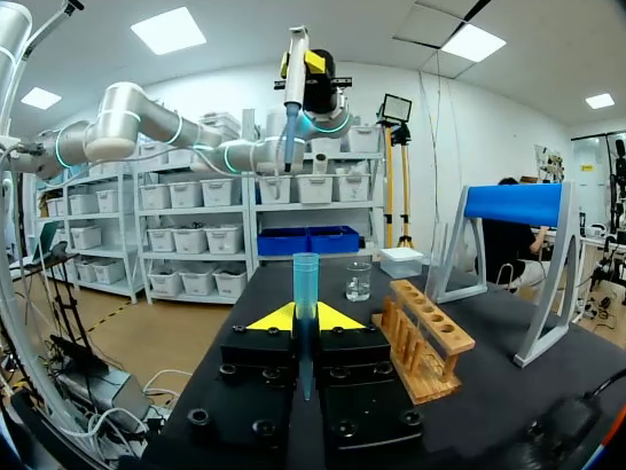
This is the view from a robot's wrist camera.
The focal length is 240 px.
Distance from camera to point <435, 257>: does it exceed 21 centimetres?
yes

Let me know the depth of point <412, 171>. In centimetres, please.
251.2 centimetres

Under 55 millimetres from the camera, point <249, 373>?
no

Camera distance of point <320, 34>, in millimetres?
1758 millimetres

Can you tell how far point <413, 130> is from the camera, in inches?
96.4 inches

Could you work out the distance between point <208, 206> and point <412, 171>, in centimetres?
216.6 centimetres

